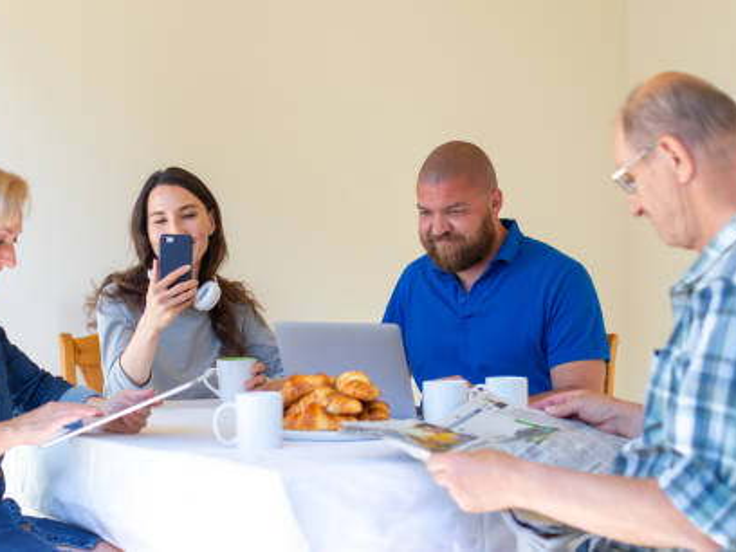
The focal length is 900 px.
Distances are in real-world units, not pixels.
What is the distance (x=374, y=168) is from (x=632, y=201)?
2367 millimetres

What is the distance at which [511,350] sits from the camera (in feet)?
7.72

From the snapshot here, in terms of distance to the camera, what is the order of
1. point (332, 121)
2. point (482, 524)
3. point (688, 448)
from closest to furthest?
point (688, 448)
point (482, 524)
point (332, 121)

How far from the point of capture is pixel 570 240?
4.14 m

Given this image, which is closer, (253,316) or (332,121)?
(253,316)

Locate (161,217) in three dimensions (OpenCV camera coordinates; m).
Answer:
(-0.58, -0.16, 2.51)

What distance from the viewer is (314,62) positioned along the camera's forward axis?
343 centimetres

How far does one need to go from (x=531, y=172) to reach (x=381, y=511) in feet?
9.71

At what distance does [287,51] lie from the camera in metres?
3.36

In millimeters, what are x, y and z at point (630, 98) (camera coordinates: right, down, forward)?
(350, -238, 1222)

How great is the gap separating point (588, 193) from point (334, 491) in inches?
126

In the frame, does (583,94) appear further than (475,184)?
Yes

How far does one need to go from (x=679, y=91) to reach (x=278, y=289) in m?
2.30

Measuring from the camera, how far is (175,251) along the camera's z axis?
87.6 inches

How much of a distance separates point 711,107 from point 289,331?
0.87m

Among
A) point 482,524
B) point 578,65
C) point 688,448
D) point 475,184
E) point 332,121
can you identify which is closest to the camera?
point 688,448

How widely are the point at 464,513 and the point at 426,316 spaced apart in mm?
1198

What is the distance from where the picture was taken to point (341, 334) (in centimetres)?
174

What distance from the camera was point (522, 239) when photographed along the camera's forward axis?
252 centimetres

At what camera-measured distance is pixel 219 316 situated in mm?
2528

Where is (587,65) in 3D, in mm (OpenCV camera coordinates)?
(1013, -973, 4222)

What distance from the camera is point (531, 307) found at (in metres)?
2.36

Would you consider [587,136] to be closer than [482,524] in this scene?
No
